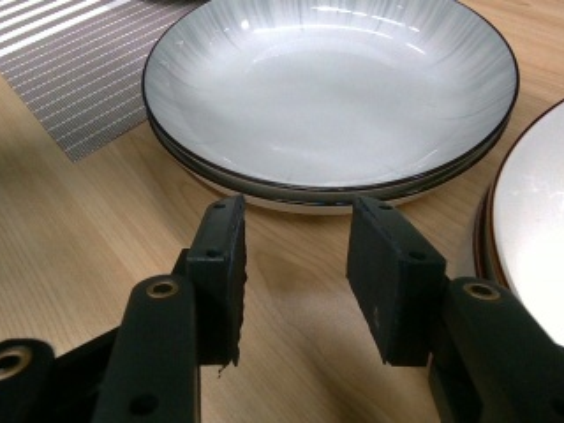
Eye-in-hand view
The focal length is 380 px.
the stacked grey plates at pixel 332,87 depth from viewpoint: 22.2 cm
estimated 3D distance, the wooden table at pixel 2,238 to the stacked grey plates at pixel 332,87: 19.1 cm
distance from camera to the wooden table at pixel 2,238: 17.8 cm
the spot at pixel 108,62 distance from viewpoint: 26.6 cm
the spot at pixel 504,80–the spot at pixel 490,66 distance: 1.7 cm
